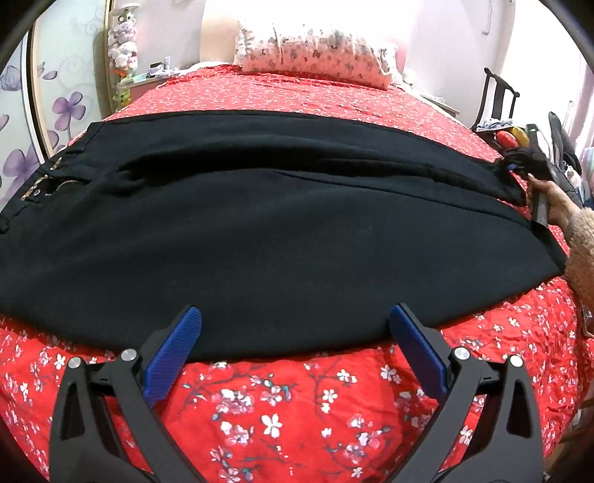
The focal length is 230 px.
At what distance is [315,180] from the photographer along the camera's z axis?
21.3cm

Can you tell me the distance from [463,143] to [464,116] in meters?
1.699

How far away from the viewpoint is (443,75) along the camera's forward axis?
4.034 feet

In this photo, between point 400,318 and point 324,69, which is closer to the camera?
point 400,318

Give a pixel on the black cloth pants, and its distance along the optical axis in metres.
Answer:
[260, 230], 0.152 metres

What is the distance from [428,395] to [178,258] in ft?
0.477

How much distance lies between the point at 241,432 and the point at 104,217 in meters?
0.196

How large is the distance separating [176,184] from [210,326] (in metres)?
0.149

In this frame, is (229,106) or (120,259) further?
(229,106)

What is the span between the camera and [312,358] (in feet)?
0.328

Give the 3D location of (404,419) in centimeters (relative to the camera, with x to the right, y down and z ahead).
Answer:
(4.9, 7.9, 7.1)

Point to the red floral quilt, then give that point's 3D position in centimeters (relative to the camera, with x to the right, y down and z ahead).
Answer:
(282,416), at (-0.5, 6.9, 7.2)

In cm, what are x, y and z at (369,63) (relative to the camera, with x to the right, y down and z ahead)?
(32.5, -79.7, 73.8)

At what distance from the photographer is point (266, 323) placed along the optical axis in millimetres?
103

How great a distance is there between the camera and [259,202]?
17.7 cm

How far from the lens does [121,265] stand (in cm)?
11.2

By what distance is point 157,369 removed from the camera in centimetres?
6.2

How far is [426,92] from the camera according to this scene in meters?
1.374
